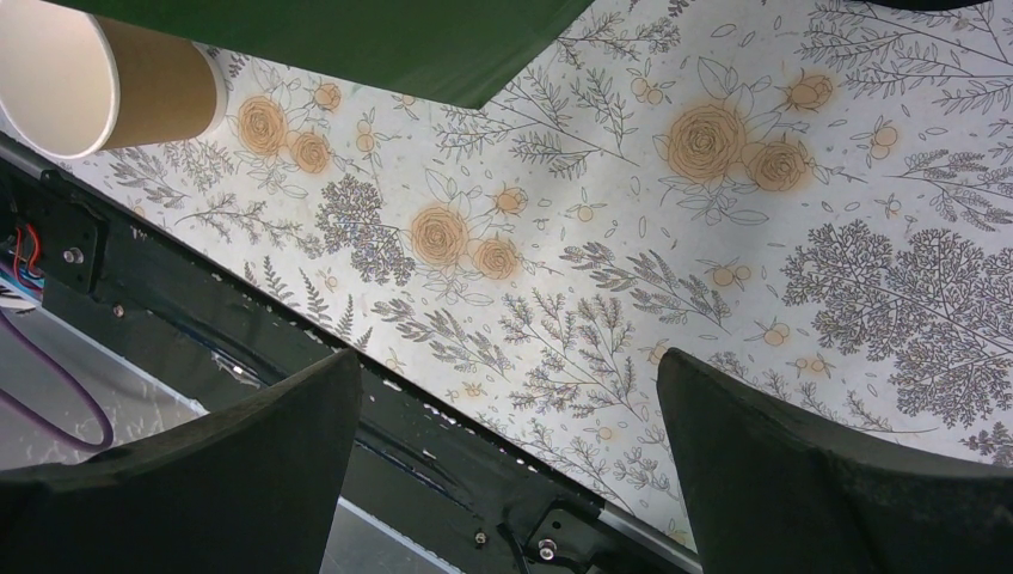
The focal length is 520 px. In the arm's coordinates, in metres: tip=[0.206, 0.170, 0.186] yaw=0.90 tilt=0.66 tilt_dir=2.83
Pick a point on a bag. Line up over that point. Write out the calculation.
Bag: pixel (358, 36)
Where the gripper would land: (590, 247)
Gap right in the picture ≈ -0.049 m
Gap up in the picture ≈ 0.090 m
Picture right, in the arm's axes = (cos(yaw), sin(yaw)) = (cos(0.90), sin(0.90)) = (0.622, 0.783)
Picture up, in the arm's axes = (-sin(yaw), cos(yaw)) = (-0.783, 0.622)
Move = gap right × picture right + gap up × picture up = -0.049 × (0.622, 0.783) + 0.090 × (-0.783, 0.622) = (-0.101, 0.018) m
Target = tip + move = (0.206, 0.170) + (-0.101, 0.018) = (0.105, 0.188) m
Length of the move = √((-0.101)² + 0.018²) = 0.103 m
Already lined up (within 0.02 m)? 0.103 ≥ 0.02, so no
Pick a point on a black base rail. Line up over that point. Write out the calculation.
Black base rail: pixel (215, 347)
Where the gripper would land: (590, 247)
Gap right in the picture ≈ -0.298 m
Gap up in the picture ≈ -0.093 m
Picture right, in the arm's axes = (cos(yaw), sin(yaw)) = (cos(0.90), sin(0.90)) = (0.622, 0.783)
Picture up, in the arm's axes = (-sin(yaw), cos(yaw)) = (-0.783, 0.622)
Move = gap right × picture right + gap up × picture up = -0.298 × (0.622, 0.783) + (-0.093) × (-0.783, 0.622) = (-0.113, -0.291) m
Target = tip + move = (0.206, 0.170) + (-0.113, -0.291) = (0.093, -0.121) m
Length of the move = √((-0.113)² + (-0.291)²) = 0.312 m
Already lined up (within 0.02 m)? 0.312 ≥ 0.02, so no
